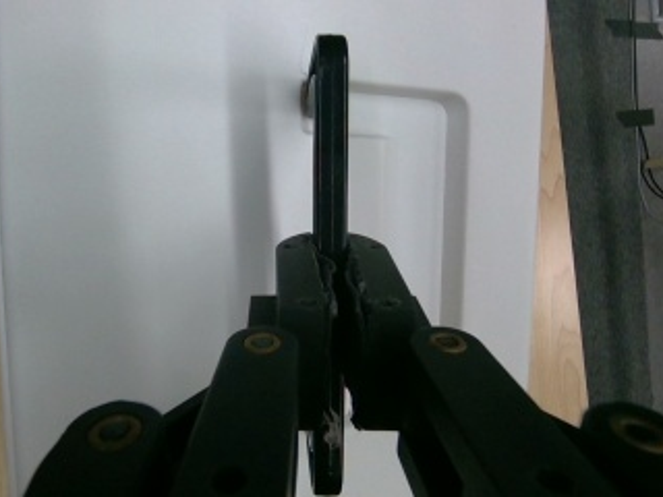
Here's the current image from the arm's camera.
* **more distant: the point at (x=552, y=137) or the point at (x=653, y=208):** the point at (x=653, y=208)
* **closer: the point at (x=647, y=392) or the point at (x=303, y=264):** the point at (x=303, y=264)
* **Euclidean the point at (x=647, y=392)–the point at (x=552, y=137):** 129 centimeters
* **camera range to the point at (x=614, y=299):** 130 centimeters
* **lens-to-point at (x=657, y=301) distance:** 136 centimeters
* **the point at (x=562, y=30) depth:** 120 centimeters
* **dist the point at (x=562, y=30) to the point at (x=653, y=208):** 57 centimeters
